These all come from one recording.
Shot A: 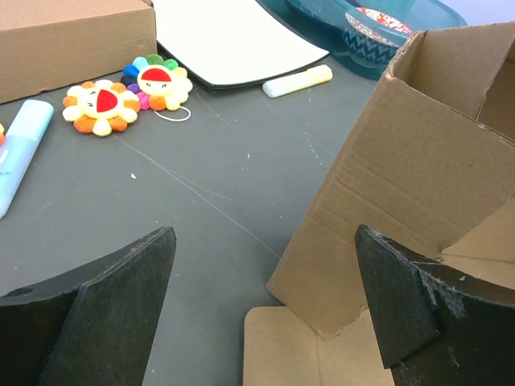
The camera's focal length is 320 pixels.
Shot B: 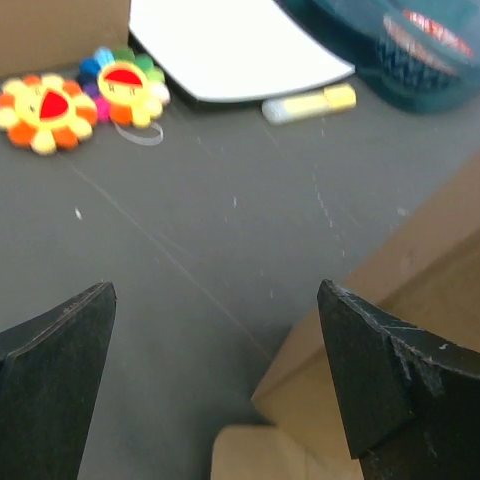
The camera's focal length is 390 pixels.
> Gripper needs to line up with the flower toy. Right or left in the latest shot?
left
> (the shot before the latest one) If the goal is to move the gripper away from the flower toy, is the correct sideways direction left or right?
right
